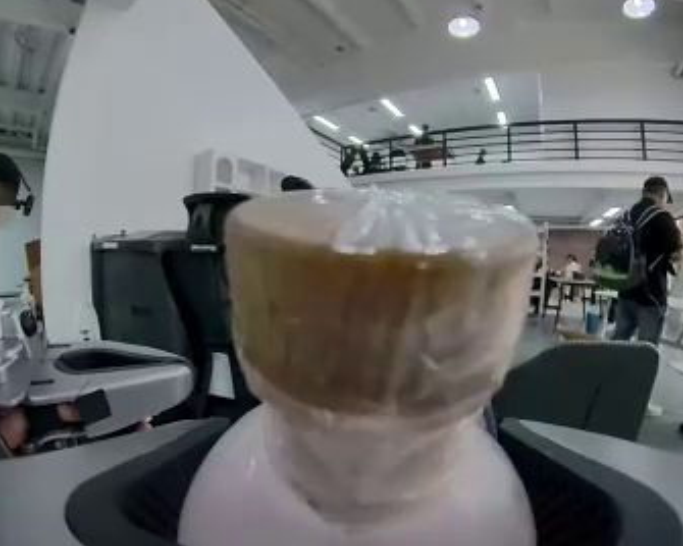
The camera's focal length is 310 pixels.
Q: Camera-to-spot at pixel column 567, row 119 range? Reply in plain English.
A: From the look of it, the spot at pixel column 567, row 119 is 4.04 m from the camera.
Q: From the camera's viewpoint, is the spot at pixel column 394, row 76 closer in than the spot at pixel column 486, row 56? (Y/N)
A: N
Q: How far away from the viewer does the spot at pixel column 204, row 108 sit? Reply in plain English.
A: The z-distance from the camera to the spot at pixel column 204, row 108 is 2.42 m.
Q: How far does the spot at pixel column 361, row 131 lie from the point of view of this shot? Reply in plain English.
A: The distance between the camera and the spot at pixel column 361, row 131 comes out to 7.02 m.
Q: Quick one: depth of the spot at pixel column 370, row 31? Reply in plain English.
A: The spot at pixel column 370, row 31 is at a depth of 4.79 m.
